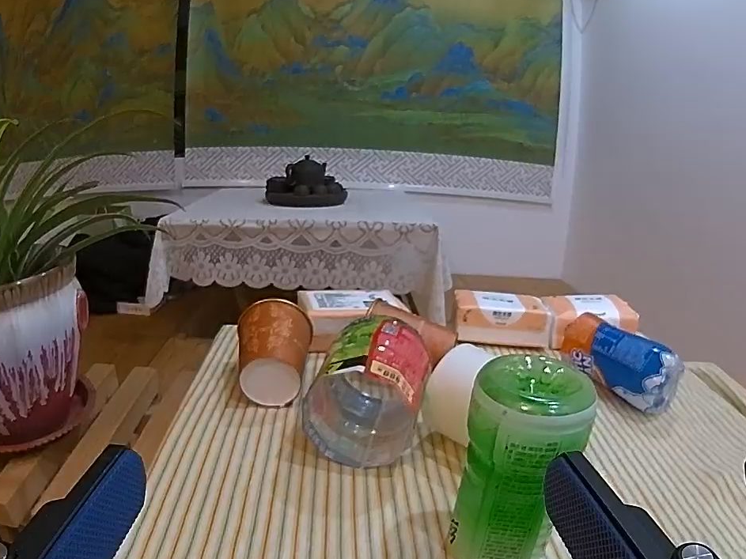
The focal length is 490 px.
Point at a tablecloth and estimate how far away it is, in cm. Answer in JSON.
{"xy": [304, 558], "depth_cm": 25.8}
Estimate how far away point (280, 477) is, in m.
0.33
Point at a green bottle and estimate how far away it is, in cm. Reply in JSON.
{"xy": [514, 463], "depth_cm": 21.6}
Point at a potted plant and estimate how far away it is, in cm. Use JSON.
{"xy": [0, 353], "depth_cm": 29.4}
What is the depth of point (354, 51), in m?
1.66
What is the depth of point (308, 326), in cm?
46.6
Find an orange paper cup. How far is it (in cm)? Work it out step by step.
Location: (273, 349)
Endpoints: (238, 353), (308, 353)
Span in the image = 308 - 238 = 70 px
Real span: about 6.1 cm
Depth = focal length * real span / span in the image = 490 * 6.1 / 70 = 42.7 cm
